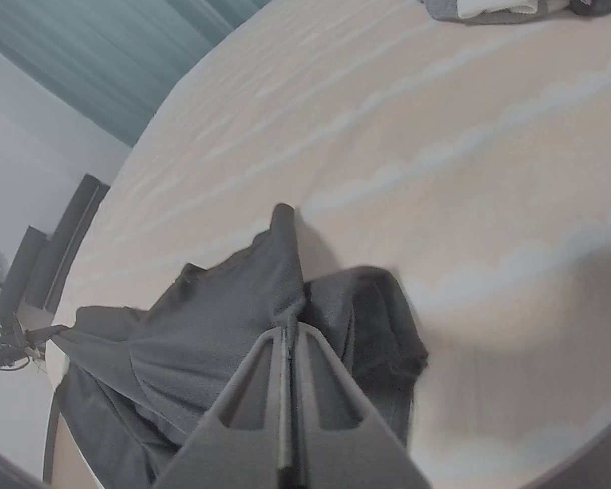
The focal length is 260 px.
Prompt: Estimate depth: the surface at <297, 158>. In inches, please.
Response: 8.6in.

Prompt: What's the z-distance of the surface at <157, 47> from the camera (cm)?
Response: 118.9cm.

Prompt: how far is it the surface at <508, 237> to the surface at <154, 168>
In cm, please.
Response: 64.5cm.

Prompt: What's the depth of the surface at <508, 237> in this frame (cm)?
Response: 10.6cm.

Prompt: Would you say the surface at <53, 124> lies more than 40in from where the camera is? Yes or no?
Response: Yes.

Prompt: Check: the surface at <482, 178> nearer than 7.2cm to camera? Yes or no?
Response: No.

